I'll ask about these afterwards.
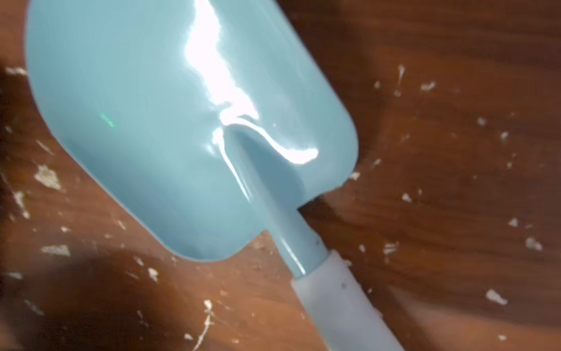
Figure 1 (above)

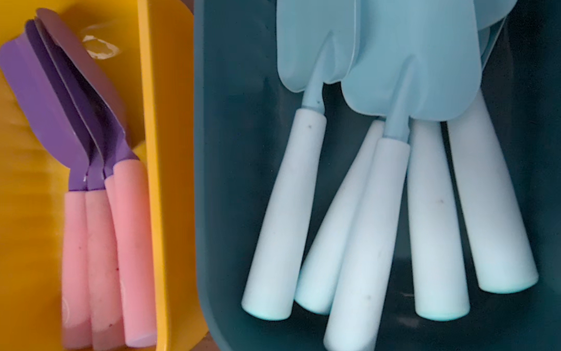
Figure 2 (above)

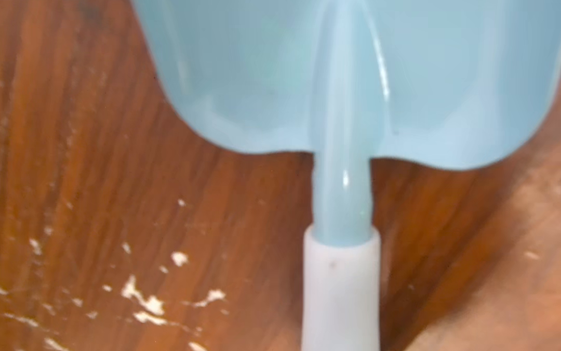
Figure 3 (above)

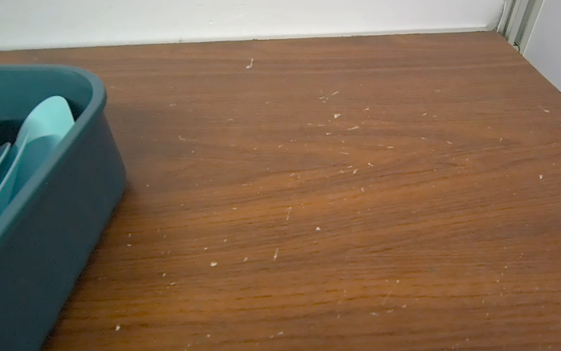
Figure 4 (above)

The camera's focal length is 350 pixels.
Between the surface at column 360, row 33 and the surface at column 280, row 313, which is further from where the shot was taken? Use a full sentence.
Seen from the camera, of the surface at column 280, row 313 and the surface at column 360, row 33 the further one is the surface at column 360, row 33.
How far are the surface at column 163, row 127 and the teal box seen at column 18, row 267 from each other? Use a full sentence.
Going straight from the surface at column 163, row 127 to the teal box seen at column 18, row 267 covers 18.7 cm.
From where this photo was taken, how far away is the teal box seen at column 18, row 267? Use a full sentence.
Along the camera's viewing axis, the teal box seen at column 18, row 267 is 17.7 cm out.
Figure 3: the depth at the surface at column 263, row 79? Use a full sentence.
The z-distance from the camera to the surface at column 263, row 79 is 8.0 cm.
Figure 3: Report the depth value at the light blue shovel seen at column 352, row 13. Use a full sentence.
The camera's distance to the light blue shovel seen at column 352, row 13 comes out to 6.9 cm.
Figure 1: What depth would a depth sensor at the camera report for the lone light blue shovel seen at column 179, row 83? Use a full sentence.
The lone light blue shovel seen at column 179, row 83 lies at roughly 11.0 cm from the camera.
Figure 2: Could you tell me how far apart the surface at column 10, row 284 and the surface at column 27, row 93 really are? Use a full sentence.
Measured in 3D, the distance from the surface at column 10, row 284 to the surface at column 27, row 93 is 12.9 cm.
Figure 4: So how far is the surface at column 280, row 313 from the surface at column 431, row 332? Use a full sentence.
Between the surface at column 280, row 313 and the surface at column 431, row 332, the distance is 8.5 cm.
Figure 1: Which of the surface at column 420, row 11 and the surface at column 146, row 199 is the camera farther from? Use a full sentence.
Comparing how far the surface at column 420, row 11 and the surface at column 146, row 199 are from the camera, the farther is the surface at column 146, row 199.
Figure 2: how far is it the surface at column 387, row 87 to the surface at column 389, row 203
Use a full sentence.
The direct distance between the surface at column 387, row 87 and the surface at column 389, row 203 works out to 5.5 cm.
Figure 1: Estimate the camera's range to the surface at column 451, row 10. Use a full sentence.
The camera is separated from the surface at column 451, row 10 by 9.8 cm.
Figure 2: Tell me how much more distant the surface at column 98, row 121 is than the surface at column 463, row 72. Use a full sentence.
The surface at column 98, row 121 sits deeper in the scene than the surface at column 463, row 72, by 8.9 cm.
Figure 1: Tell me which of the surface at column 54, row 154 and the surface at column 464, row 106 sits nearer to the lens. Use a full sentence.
Looking at the surface at column 54, row 154 and the surface at column 464, row 106, what sits nearer the lens is the surface at column 464, row 106.
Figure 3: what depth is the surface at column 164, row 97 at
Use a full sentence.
The distance from the camera to the surface at column 164, row 97 is 9.0 cm.
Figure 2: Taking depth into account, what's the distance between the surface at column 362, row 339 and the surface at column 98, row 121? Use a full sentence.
The real-world distance between the surface at column 362, row 339 and the surface at column 98, row 121 is approximately 20.9 cm.
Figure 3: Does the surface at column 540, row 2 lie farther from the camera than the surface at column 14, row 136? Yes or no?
No
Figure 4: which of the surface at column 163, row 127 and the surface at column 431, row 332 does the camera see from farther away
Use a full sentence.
Comparing the surface at column 163, row 127 with the surface at column 431, row 332, the object at greater depth is the surface at column 163, row 127.
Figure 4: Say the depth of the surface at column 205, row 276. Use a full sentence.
From where the picture was taken, the surface at column 205, row 276 is about 21.9 cm away.
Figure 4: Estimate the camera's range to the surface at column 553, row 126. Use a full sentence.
By my estimate, the surface at column 553, row 126 is 32.0 cm from the camera.
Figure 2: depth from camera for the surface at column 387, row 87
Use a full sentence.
The surface at column 387, row 87 has a depth from the camera of 17.4 cm.
